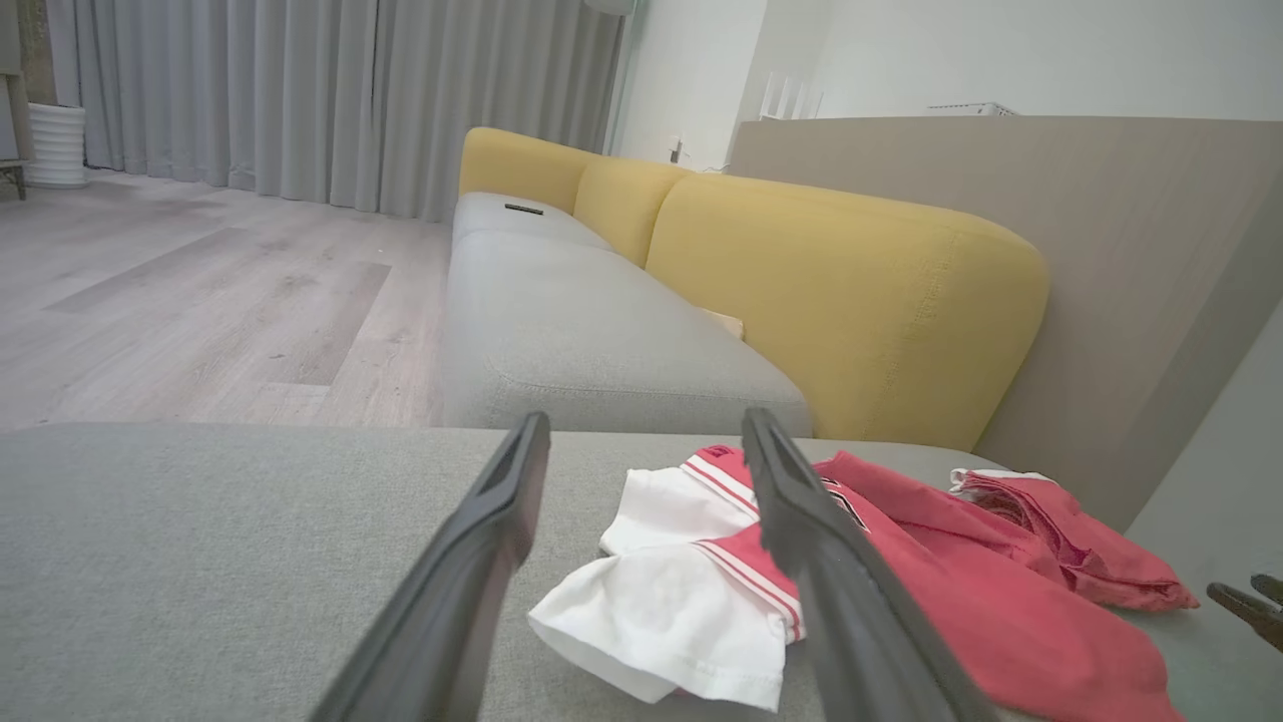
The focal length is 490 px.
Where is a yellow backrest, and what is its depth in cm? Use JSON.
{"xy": [884, 292], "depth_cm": 78.0}
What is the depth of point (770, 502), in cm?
8.4
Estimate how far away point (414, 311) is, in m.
1.727
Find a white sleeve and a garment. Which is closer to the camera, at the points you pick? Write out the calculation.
White sleeve: at (648, 618), depth: about 23.5 cm
Garment: at (1062, 663), depth: about 28.9 cm
Depths: 23.5 < 28.9
Closer: white sleeve
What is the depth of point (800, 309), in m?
0.958
